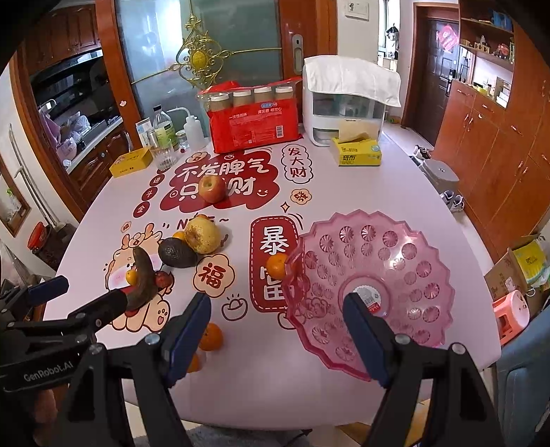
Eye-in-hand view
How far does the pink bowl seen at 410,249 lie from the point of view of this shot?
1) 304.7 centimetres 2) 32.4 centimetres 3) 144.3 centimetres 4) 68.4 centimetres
2)
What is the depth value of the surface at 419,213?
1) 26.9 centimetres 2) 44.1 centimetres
2)
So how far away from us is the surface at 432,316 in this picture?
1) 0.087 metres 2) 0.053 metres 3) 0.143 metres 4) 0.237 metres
4)
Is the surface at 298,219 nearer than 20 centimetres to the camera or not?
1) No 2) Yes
1)
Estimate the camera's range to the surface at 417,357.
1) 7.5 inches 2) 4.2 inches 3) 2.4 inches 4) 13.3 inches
3)
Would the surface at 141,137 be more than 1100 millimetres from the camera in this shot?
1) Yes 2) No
2)
